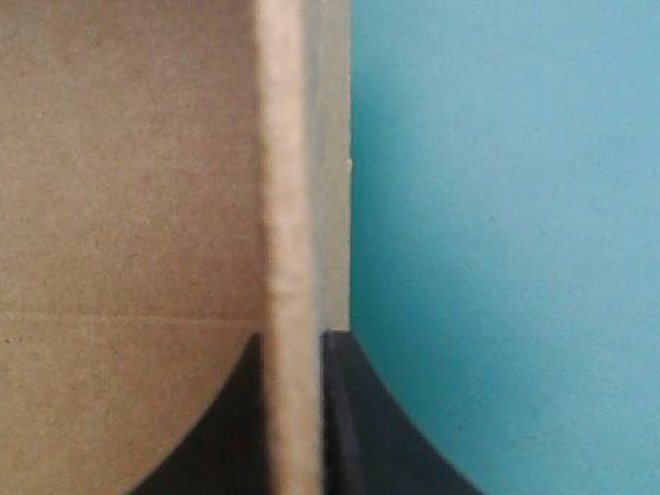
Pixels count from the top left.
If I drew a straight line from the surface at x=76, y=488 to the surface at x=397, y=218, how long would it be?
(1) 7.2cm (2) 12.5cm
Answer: 2
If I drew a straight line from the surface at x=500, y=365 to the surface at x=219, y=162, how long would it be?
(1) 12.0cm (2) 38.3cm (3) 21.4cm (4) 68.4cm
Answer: 1
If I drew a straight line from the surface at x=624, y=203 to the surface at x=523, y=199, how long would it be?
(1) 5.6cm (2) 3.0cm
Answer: 2
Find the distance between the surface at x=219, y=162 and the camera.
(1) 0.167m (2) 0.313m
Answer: 1
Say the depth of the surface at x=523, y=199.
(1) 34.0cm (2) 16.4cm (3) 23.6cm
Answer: 3
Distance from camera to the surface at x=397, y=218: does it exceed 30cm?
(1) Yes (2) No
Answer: 2
